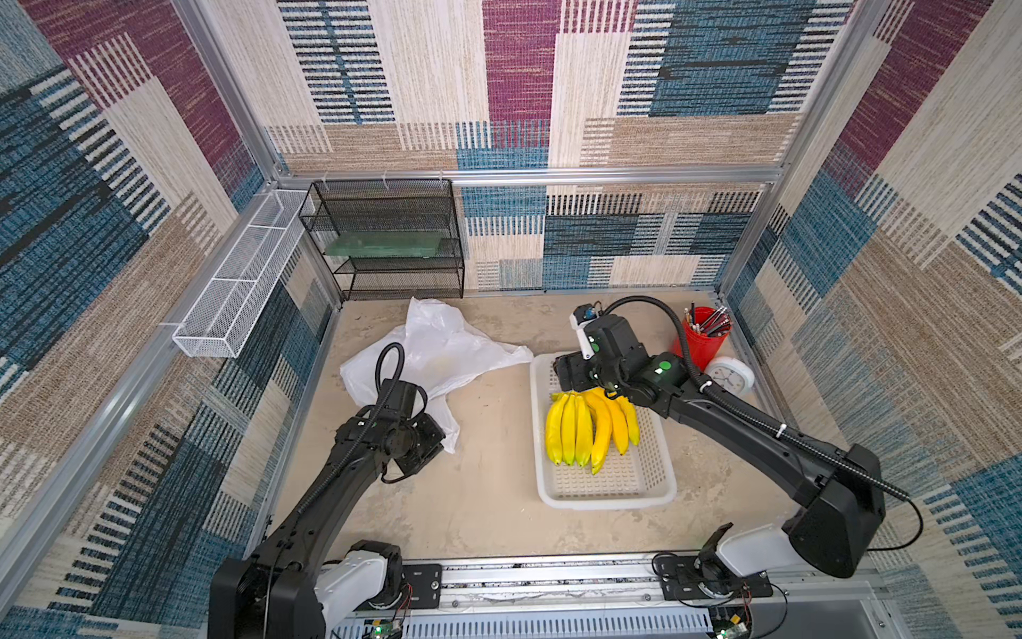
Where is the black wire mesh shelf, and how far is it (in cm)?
(384, 239), 107.7 cm
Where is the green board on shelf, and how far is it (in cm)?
(415, 245), 108.9 cm
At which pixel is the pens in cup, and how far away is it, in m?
(719, 322), 0.965 m
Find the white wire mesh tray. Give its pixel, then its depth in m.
(254, 282), 0.721 m
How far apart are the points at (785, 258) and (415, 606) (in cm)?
111.2
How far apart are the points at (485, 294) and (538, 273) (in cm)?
17.8
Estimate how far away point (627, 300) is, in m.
0.672
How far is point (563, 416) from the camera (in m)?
0.905
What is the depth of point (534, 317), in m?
1.178
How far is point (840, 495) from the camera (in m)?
0.411
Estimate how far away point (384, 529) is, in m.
0.819
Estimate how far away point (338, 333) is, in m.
1.152
